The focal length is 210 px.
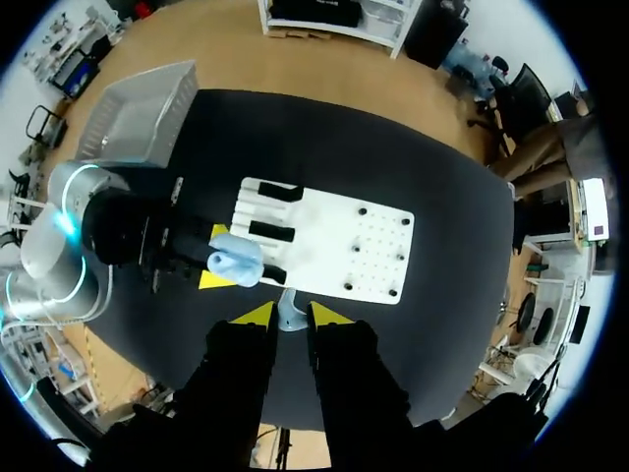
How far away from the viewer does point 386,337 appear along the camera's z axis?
31.0 centimetres

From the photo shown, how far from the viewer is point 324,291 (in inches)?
12.31

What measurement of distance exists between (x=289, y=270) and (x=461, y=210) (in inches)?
14.06

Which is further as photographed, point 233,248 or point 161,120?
point 161,120

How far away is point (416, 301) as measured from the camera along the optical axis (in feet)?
1.03

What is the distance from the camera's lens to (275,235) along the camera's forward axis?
0.30 meters

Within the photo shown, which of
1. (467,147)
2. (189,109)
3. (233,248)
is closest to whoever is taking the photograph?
(233,248)

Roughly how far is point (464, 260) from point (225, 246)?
42.4 cm

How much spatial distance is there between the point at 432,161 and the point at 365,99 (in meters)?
1.08

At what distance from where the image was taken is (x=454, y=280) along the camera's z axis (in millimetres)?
318

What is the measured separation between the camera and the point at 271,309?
0.319ft

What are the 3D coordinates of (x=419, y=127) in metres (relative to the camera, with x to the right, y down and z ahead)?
(0.796, -0.691, 1.115)

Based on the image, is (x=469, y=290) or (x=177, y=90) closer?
(x=177, y=90)

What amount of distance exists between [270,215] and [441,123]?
60.81 inches

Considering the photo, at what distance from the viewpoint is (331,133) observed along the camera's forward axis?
0.34 metres

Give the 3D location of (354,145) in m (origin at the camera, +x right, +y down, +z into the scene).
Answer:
(0.094, -0.149, 0.337)

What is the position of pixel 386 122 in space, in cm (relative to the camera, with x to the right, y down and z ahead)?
(16.7, -20.9, 34.3)

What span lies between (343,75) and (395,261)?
1417 mm

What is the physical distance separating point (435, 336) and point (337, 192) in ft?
1.13

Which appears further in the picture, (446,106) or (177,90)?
(446,106)

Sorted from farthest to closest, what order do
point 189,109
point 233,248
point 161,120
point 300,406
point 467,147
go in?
1. point 467,147
2. point 189,109
3. point 300,406
4. point 161,120
5. point 233,248

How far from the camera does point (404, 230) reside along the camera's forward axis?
32.2cm

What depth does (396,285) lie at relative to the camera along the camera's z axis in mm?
314
